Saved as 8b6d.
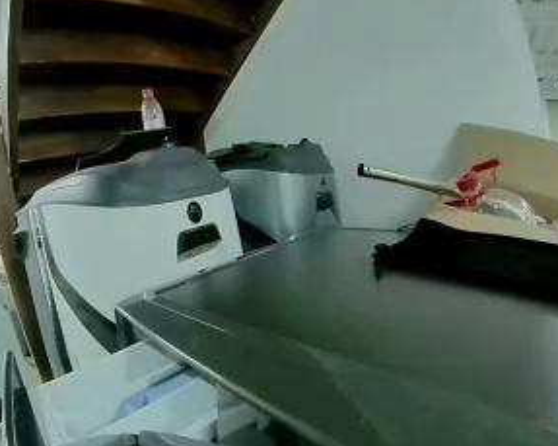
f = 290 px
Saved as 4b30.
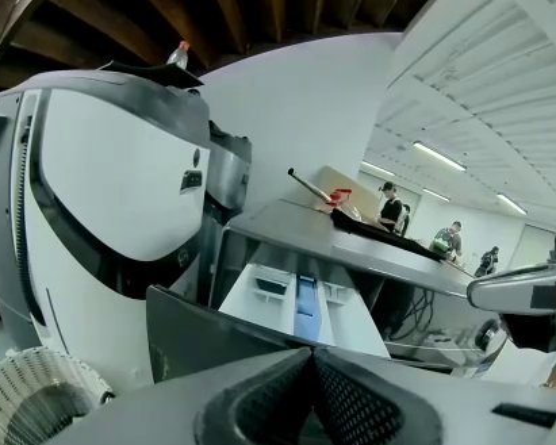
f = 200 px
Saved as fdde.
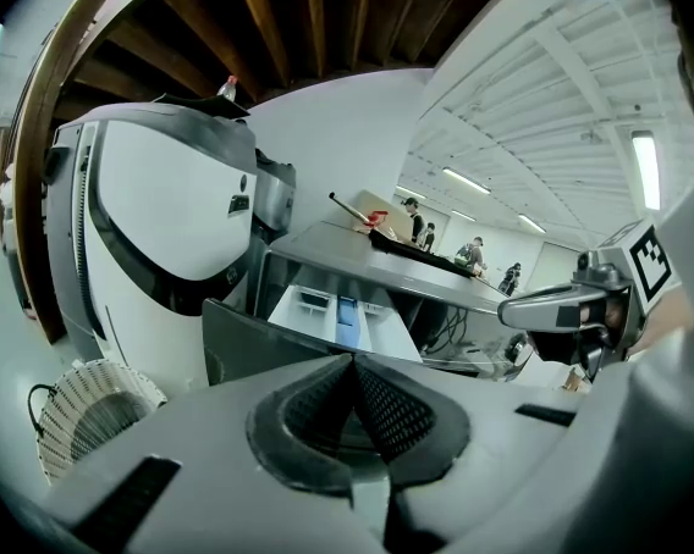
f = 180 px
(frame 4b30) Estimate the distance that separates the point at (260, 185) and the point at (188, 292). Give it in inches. 43.7 inches
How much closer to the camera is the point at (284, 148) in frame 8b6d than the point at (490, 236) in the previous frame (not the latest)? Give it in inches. 84.0 inches
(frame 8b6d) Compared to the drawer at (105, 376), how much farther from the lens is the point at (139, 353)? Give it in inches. 1.7 inches
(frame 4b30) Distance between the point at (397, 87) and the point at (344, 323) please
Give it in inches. 115.8 inches
